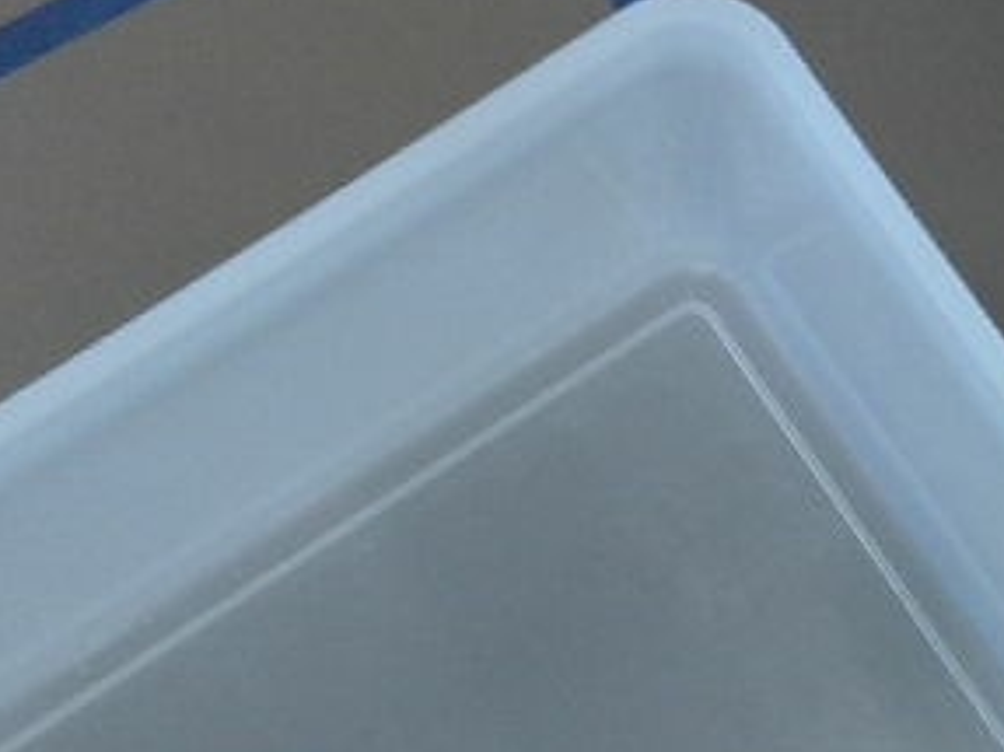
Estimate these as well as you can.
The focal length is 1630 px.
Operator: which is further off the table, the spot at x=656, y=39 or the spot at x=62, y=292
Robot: The spot at x=656, y=39
